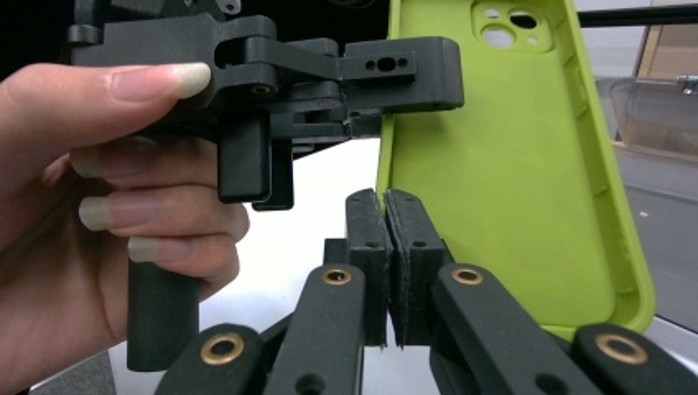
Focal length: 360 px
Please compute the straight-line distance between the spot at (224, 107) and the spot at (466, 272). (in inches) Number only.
3.5
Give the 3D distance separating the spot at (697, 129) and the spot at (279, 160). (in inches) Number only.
13.3
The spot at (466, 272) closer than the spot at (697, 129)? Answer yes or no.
yes
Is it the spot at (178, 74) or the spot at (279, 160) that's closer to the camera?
spot at (178, 74)
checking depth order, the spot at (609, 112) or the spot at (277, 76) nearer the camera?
spot at (277, 76)
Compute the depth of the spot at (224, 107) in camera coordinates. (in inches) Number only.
4.5
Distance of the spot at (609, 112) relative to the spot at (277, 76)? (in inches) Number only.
13.6
